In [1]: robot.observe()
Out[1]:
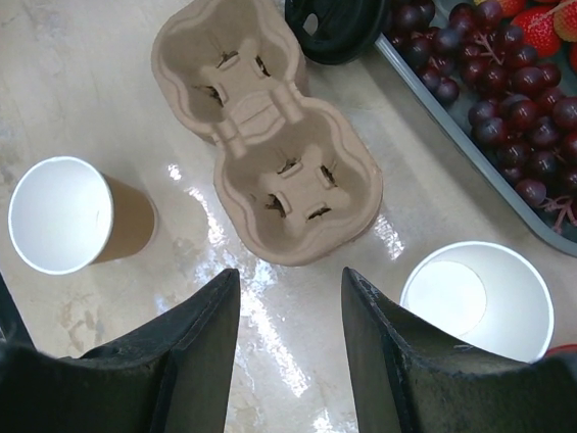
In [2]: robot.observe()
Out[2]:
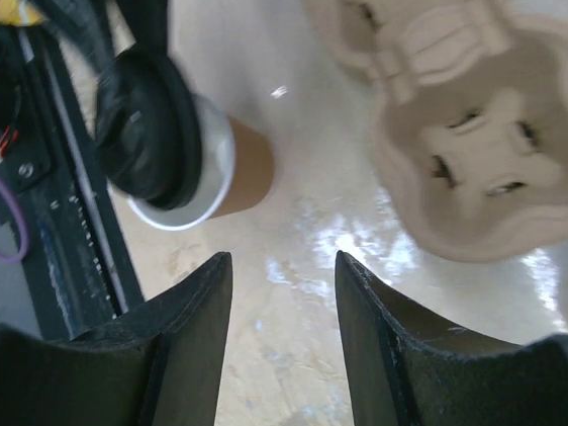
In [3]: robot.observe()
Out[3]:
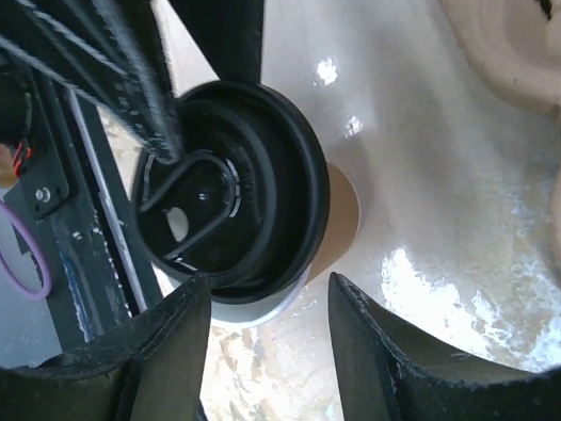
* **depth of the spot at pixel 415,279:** 0.229 metres
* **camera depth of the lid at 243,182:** 0.143 metres
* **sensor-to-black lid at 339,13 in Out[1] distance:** 0.283 metres
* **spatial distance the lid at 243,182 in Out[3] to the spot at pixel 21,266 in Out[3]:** 0.384 metres
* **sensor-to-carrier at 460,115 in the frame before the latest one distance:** 0.222 metres
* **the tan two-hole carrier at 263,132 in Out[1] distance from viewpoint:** 0.284 metres
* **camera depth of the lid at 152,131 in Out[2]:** 0.184 metres
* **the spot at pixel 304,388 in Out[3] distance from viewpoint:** 0.269 metres
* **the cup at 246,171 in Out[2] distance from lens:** 0.253 metres
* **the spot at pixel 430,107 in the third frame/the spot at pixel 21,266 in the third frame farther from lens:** The spot at pixel 21,266 in the third frame
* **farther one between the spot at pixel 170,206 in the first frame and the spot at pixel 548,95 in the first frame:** The spot at pixel 170,206 in the first frame
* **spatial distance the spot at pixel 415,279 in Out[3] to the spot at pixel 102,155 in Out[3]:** 0.272 metres
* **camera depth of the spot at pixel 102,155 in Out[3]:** 0.356 metres
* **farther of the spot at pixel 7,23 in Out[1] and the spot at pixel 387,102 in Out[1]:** The spot at pixel 7,23 in Out[1]
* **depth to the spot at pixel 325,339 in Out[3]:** 0.259 metres
